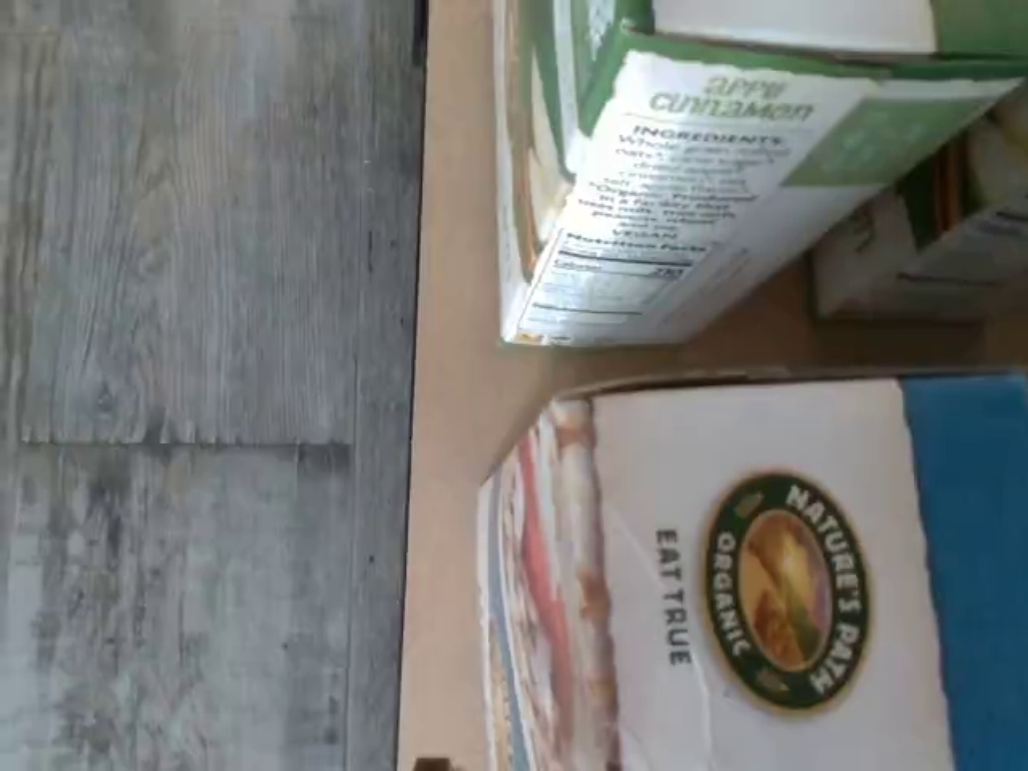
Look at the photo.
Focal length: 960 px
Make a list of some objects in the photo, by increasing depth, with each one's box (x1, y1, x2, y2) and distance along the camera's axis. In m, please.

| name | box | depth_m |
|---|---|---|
| white and blue box | [479, 374, 1028, 771] | 0.123 |
| green and white box | [495, 0, 1028, 345] | 0.171 |
| green and white box | [813, 88, 1028, 321] | 0.259 |

